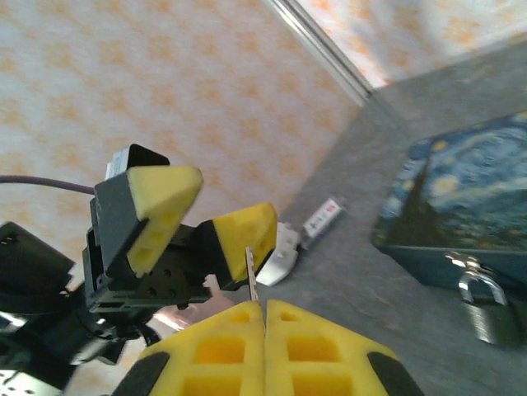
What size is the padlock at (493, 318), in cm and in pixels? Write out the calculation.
True span ≈ 5.8 cm
Endpoints: (474, 270), (504, 345)
Apparent span = √((504 − 474)² + (345 − 270)²) = 81 px
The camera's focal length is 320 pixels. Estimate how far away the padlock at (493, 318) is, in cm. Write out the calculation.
Distance from the camera = focal length × true span ÷ apparent span = 320 × 5.8 ÷ 81 = 22.9 cm
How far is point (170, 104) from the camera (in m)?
0.672
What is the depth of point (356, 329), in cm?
33.9
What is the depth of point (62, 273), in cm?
24.5
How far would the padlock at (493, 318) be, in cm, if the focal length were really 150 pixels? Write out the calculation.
Distance from the camera = focal length × true span ÷ apparent span = 150 × 5.8 ÷ 81 = 10.7 cm
